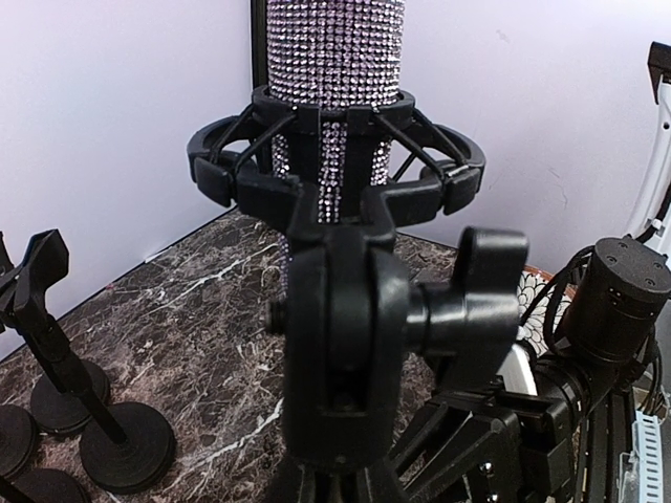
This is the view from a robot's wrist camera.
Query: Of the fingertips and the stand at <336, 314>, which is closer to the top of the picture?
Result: The stand at <336, 314> is nearer the top of the picture than the fingertips.
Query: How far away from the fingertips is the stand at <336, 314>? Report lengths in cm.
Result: My estimate: 6.5 centimetres.
